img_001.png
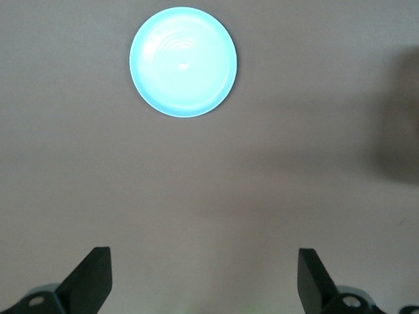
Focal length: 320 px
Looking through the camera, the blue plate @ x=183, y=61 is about 22.0 in away.
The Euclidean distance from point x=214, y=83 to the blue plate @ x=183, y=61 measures 2.6 in.
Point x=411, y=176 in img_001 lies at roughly 23.4 in from the camera.
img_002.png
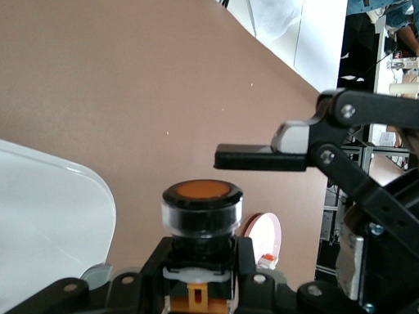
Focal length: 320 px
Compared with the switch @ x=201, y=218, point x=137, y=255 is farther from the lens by 15.9 in.
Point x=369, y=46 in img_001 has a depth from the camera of 21.1 in.
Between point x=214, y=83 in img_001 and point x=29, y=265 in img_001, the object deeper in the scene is point x=29, y=265 in img_001.
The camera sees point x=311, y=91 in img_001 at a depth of 22.2 in.
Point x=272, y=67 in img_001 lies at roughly 21.9 in from the camera.
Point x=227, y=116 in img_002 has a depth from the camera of 27.0 in.
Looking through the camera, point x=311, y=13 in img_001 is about 20.8 in away.
